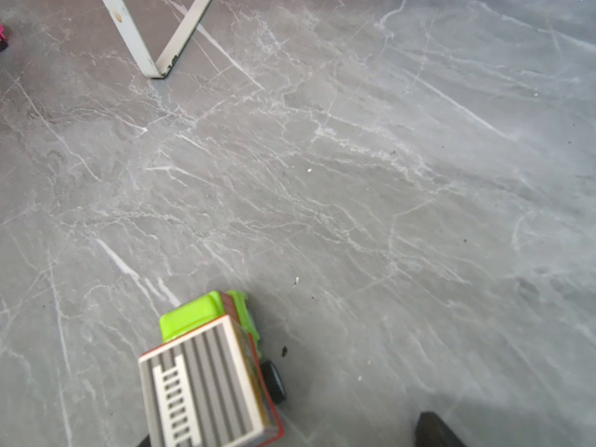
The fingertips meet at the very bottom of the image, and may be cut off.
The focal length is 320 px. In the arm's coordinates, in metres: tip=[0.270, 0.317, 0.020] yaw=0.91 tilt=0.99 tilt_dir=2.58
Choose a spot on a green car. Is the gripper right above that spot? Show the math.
Green car: at (206, 391)
Where the gripper would land: (300, 429)
Error right in the picture ~ -0.018 m
Error up in the picture ~ 0.007 m
Picture right, in the arm's axes = (cos(yaw), sin(yaw)) = (cos(0.91), sin(0.91)) = (0.614, 0.790)
Picture up, in the arm's axes = (-sin(yaw), cos(yaw)) = (-0.790, 0.614)
Move = error right * picture right + error up * picture up = -0.018 * (0.614, 0.790) + 0.007 * (-0.790, 0.614) = (-0.017, -0.010) m
New position = tip + move = (0.270, 0.317) + (-0.017, -0.010) = (0.253, 0.307) m
Length of the move = sqrt((-0.017)**2 + (-0.010)**2) = 0.01972 m
Lined up (within 0.02 m)? 0.01972 < 0.02, so yes
